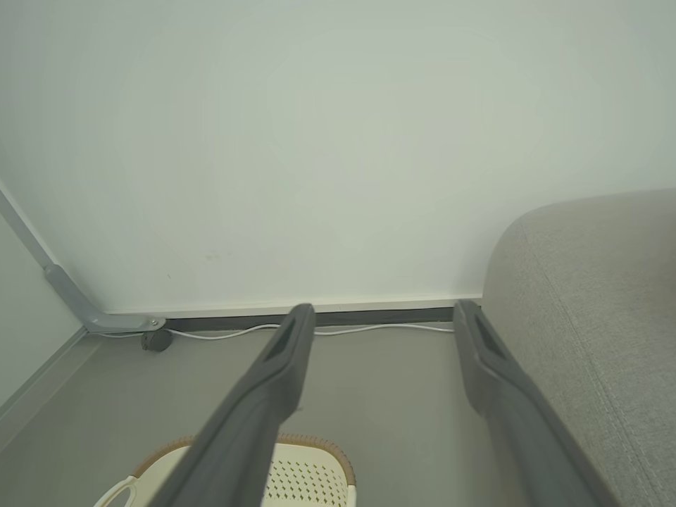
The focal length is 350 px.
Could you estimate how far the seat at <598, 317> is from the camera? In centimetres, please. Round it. 26 cm
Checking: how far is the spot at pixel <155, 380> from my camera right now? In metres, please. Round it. 0.81 m
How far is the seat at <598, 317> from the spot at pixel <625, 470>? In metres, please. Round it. 0.12 m
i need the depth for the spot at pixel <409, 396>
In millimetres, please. 629 mm
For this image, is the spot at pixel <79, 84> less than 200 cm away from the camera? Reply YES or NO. YES
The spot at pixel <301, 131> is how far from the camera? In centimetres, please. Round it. 62 cm
